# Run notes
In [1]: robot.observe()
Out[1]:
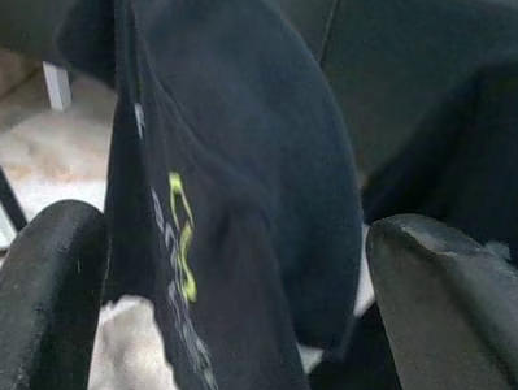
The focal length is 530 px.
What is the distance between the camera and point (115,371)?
about 32.6 inches
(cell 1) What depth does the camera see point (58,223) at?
about 3.3 inches
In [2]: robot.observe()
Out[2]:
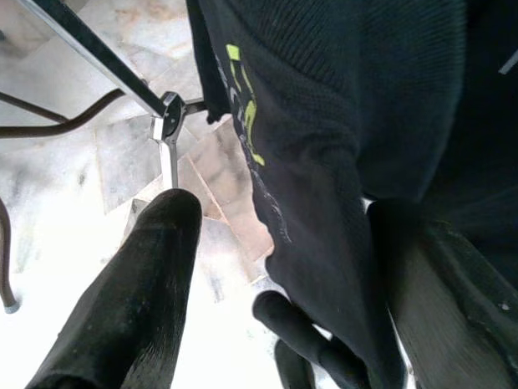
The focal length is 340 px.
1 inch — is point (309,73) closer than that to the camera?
no
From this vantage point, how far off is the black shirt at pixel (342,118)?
about 2.8 inches
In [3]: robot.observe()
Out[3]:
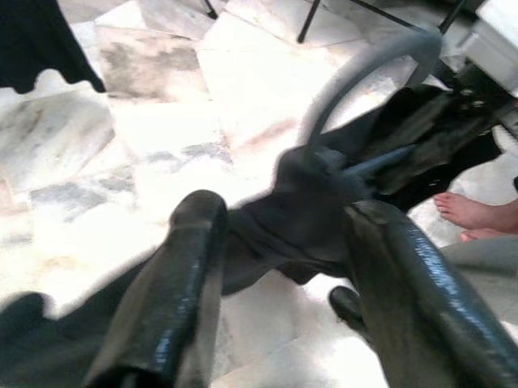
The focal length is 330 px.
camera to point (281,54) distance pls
about 44.6 inches
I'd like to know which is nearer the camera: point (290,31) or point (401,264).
point (401,264)
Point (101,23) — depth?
about 44.4 inches
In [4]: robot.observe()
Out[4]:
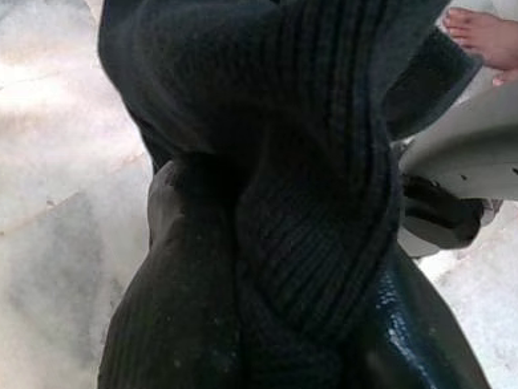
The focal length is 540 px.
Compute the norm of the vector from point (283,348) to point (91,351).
about 28.2 inches
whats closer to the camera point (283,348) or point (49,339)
point (283,348)
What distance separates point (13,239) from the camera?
about 28.2 inches
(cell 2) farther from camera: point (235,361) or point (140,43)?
point (140,43)
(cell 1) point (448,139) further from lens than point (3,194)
no
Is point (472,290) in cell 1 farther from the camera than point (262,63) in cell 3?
no
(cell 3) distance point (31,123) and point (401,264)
about 44.5 inches
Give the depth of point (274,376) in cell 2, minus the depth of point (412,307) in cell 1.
23.8 inches
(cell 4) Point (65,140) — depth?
about 29.9 inches
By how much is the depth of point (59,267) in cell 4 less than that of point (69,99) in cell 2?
6.1 inches
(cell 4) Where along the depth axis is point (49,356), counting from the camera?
about 27.5 inches
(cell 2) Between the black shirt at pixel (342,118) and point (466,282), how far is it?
about 1.6 inches
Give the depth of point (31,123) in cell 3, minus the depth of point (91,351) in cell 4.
8.8 inches
